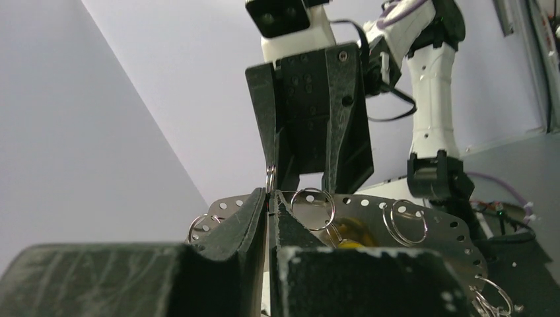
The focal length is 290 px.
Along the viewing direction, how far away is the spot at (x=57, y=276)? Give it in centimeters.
3.1 cm
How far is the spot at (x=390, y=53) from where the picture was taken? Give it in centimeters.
34.2 cm
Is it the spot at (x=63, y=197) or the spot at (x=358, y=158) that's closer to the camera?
The spot at (x=358, y=158)
